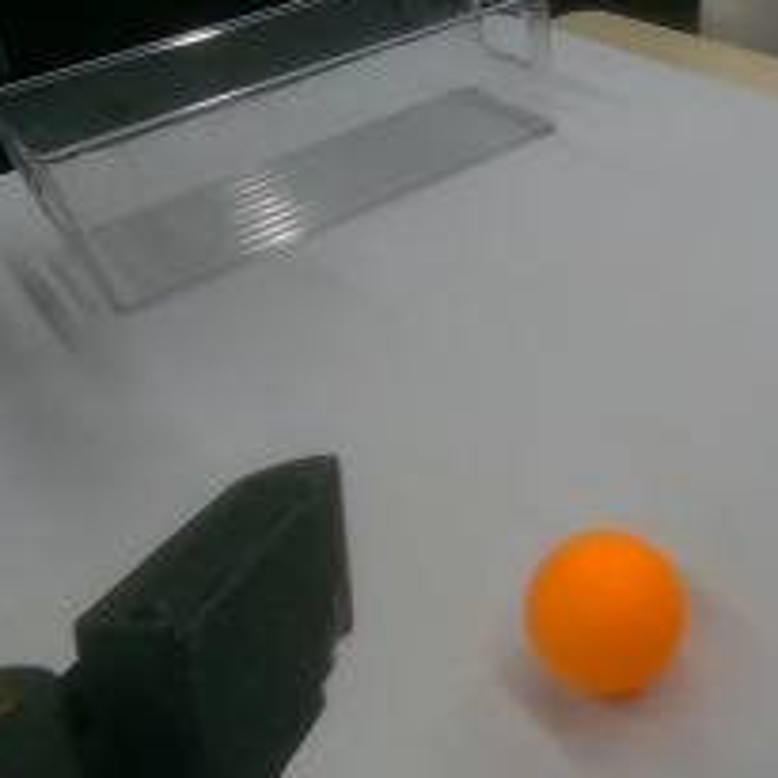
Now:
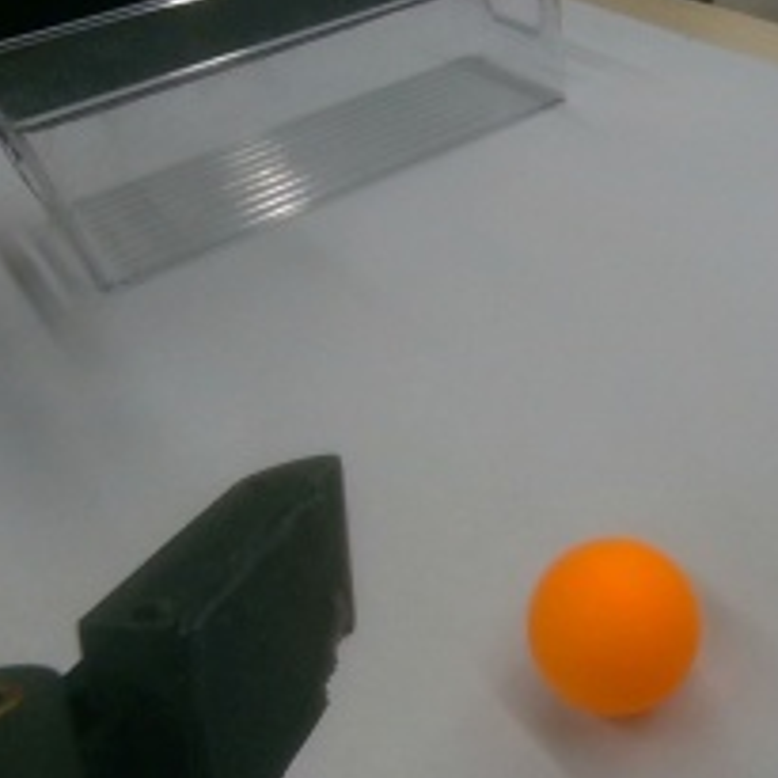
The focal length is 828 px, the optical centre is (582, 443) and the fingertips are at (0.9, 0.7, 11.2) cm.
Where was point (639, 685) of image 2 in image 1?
[630, 668]
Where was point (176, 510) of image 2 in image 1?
[187, 512]
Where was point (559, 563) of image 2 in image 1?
[554, 553]
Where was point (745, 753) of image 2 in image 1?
[732, 736]
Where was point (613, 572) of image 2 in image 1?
[605, 561]
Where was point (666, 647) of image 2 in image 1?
[655, 632]
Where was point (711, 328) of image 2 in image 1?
[698, 339]
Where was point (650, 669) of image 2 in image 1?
[641, 654]
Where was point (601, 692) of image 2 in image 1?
[594, 675]
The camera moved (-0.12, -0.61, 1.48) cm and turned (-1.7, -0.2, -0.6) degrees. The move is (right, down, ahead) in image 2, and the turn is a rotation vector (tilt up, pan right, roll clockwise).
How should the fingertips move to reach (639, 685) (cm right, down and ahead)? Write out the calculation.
Same point in image 1: (630, 668)
Lens distortion: small
Corrected for the turn = (630, 668) rotated by (1.7, 0.2, 0.6) degrees = (630, 642)
Parallax in y = 642 - 685 = -43 px
Pixels from centre = 642 - 443 = 199 px
Depth = (focal length · move down - pixels from centre · move ahead) / parallax = (828 · (-0.61) - 199 · 1.48) / (-43) = (-505.08 - 294.52) / (-43) = -799.6 / (-43) = 18.6 cm
Right of the camera = (x - centre x) · depth / focal length = (639 - 582) · 18.6 / 828 = 1.3 cm
Down from the camera = (y - centre y) · depth / focal length = (685 - 443) · 18.6 / 828 = 5.4 cm
From the fingertips = (right, down, depth) - fingertips = (1.3, 5.4, 18.6) - (0.9, 0.7, 11.2) = (0.4, 4.7, 7.4) cm
Between the fingers? no
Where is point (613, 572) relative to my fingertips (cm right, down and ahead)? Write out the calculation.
Same point in image 1: (605, 561)
Lens distortion: small
Corrected for the turn = (605, 561) rotated by (1.7, 0.2, 0.6) degrees = (607, 536)
Parallax in y = 536 - 572 = -36 px
Pixels from centre = 536 - 443 = 93 px
Depth = (focal length · move down - pixels from centre · move ahead) / parallax = (828 · (-0.61) - 93 · 1.48) / (-36) = (-505.08 - 137.64) / (-36) = -642.72 / (-36) = 17.9 cm
Right of the camera = (x - centre x) · depth / focal length = (613 - 582) · 17.9 / 828 = 0.7 cm
Down from the camera = (y - centre y) · depth / focal length = (572 - 443) · 17.9 / 828 = 2.8 cm
From the fingertips = (right, down, depth) - fingertips = (0.7, 2.8, 17.9) - (0.9, 0.7, 11.2) = (-0.2, 2.1, 6.7) cm
Between the fingers? no
